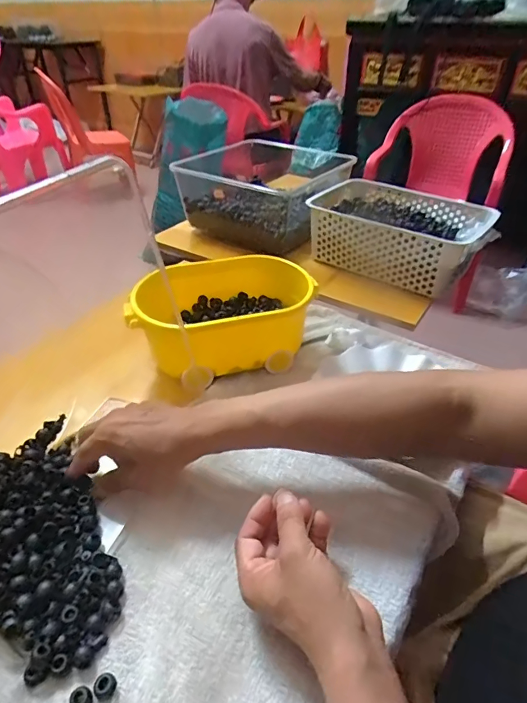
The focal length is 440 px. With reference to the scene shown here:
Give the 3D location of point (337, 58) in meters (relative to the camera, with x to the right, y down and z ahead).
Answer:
(0.380, -1.495, 2.225)

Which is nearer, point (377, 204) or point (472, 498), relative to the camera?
point (472, 498)

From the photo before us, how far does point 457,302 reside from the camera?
1.703 meters

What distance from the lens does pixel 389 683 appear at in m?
0.273

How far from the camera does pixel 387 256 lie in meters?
0.765

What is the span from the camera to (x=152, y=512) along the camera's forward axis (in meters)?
0.433

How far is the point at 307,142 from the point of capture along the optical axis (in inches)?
81.57

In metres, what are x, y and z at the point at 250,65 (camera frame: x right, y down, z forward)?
(-0.056, -1.274, 1.941)

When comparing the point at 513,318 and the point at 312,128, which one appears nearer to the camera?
the point at 513,318

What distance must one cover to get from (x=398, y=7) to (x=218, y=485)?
1908mm

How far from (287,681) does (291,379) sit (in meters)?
0.338

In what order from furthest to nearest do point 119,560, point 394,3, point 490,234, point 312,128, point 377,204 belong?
1. point 312,128
2. point 394,3
3. point 377,204
4. point 490,234
5. point 119,560

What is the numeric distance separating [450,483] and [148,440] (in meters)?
0.310

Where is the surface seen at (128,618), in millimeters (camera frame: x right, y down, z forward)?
(-111, 219, 358)

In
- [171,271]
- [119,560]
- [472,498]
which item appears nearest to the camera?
[119,560]

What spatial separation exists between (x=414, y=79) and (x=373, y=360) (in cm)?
171.5

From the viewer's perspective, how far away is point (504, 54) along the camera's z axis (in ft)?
6.114

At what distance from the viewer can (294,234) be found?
0.859m

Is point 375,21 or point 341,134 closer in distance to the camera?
point 375,21

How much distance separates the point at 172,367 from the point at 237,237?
46.4 cm

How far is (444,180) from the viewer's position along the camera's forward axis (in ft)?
6.392

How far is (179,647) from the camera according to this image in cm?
34.3

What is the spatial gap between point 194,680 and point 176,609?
53mm
